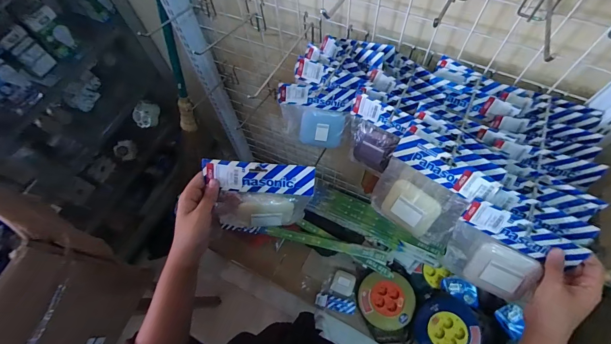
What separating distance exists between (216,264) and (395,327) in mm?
815

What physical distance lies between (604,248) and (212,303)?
54.61 inches

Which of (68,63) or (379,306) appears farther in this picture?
(379,306)

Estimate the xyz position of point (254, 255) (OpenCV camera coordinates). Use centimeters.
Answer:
(-22.1, 35.9, 134.4)

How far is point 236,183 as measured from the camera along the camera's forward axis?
424mm

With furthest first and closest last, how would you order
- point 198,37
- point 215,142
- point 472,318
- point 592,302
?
1. point 215,142
2. point 472,318
3. point 198,37
4. point 592,302

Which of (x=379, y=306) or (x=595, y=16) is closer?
(x=595, y=16)

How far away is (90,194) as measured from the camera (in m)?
1.24

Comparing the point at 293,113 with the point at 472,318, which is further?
the point at 472,318

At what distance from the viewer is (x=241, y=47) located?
2.682 ft

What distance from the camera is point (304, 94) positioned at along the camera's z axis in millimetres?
550

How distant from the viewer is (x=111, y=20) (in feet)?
3.09

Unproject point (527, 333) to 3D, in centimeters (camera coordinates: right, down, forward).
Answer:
(27.7, 20.2, 39.1)

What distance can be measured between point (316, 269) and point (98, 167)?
947 mm

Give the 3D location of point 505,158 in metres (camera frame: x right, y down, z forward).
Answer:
(0.289, -0.019, 0.452)

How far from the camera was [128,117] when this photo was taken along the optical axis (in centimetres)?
122.7

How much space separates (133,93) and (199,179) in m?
1.02

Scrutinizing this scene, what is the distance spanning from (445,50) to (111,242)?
4.487 ft

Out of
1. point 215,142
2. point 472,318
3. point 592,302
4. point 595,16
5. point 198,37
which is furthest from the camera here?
point 215,142

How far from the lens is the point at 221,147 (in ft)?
5.11

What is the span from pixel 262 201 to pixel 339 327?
3.767 ft

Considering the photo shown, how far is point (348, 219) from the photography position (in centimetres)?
124.2

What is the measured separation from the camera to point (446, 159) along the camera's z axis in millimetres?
446
